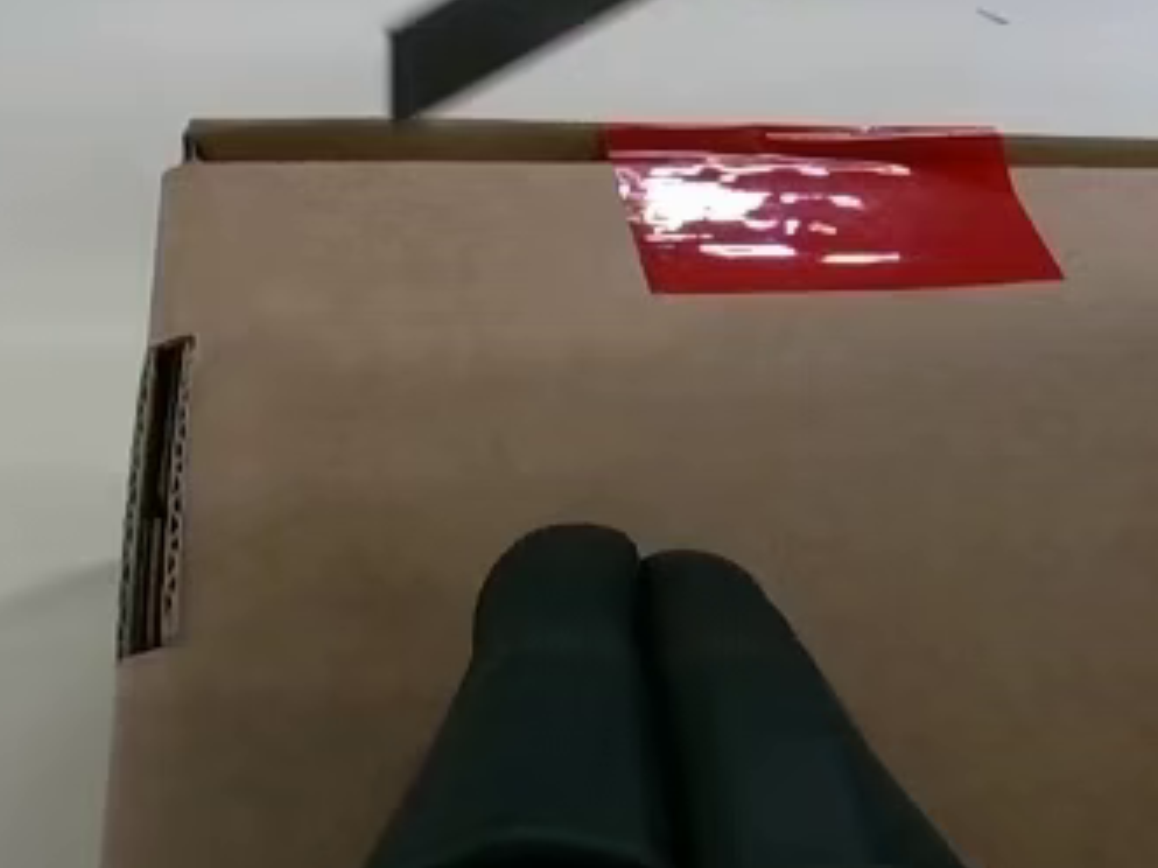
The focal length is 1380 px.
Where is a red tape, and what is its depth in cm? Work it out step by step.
Position in the image: (820, 208)
Opposite edges: (624, 210), (1023, 210)
Size in pixels = 1023 - 624 = 399 px
True size ≈ 4.4 cm
Depth = focal length × true size / size in pixels = 1380 × 4.4 / 399 = 15.2 cm
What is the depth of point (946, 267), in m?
0.14
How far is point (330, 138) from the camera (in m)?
0.15
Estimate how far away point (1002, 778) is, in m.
0.10
